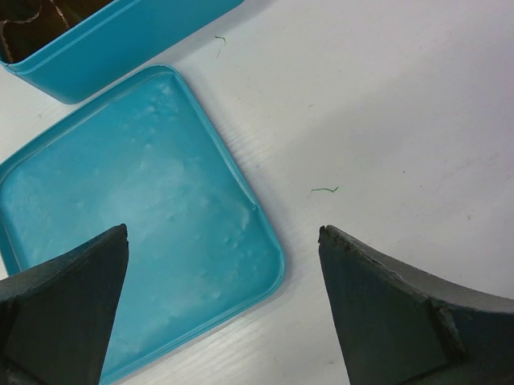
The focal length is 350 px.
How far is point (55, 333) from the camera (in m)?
0.085
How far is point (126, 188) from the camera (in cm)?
25.4
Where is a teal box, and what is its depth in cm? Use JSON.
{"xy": [128, 36], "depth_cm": 23.8}
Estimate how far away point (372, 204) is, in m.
0.217
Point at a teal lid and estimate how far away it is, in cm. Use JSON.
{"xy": [136, 217], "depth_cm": 24.9}
